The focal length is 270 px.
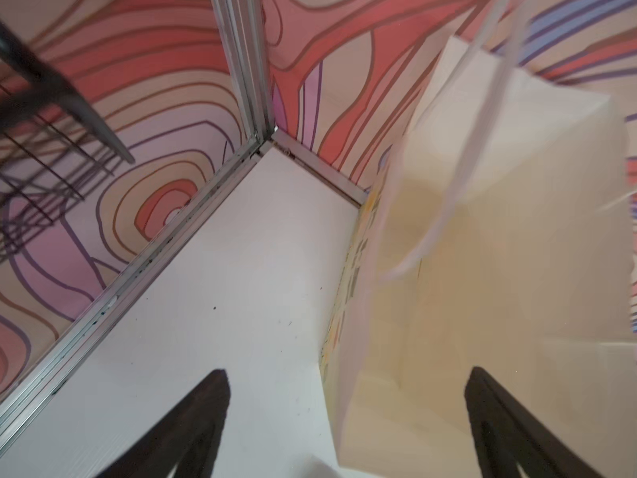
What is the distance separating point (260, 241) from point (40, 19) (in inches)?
10.15

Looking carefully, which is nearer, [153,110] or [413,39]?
[413,39]

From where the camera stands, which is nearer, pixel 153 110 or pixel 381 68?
pixel 381 68

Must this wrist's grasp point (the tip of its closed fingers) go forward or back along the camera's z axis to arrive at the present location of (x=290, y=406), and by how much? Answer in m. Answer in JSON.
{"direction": "forward", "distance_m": 0.236}

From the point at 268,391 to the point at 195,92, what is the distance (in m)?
0.34

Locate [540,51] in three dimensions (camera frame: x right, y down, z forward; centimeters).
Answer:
(15.8, -12.5, 17.5)

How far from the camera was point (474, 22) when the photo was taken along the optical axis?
186 mm

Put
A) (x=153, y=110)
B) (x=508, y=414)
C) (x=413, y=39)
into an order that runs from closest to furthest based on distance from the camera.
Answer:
(x=508, y=414)
(x=413, y=39)
(x=153, y=110)

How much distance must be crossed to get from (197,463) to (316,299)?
287 mm

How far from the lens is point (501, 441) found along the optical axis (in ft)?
0.24

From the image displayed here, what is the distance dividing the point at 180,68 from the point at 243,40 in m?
0.08

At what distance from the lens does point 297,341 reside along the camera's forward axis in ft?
1.15

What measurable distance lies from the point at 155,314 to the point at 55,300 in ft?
0.34

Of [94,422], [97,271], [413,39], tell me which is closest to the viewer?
[413,39]

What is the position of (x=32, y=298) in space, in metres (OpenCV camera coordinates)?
(-0.297, 0.058, 0.307)

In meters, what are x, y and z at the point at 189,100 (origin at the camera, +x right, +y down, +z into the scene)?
(-0.147, -0.149, 0.319)

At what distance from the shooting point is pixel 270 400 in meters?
0.33

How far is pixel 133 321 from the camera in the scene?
0.34m

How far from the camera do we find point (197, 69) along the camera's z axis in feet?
0.99

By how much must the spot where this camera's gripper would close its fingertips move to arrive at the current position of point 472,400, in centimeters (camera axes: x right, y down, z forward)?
(4.5, 0.2, -0.8)

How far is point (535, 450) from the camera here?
5.9 centimetres

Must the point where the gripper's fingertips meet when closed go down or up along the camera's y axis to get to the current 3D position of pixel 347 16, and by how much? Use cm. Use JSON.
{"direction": "up", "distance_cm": 24.1}

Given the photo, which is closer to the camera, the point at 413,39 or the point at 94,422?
the point at 413,39

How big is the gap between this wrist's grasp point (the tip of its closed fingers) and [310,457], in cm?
29.6

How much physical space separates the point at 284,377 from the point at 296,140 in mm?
333

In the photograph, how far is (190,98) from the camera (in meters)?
0.32

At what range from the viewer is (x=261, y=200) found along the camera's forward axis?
15.63 inches
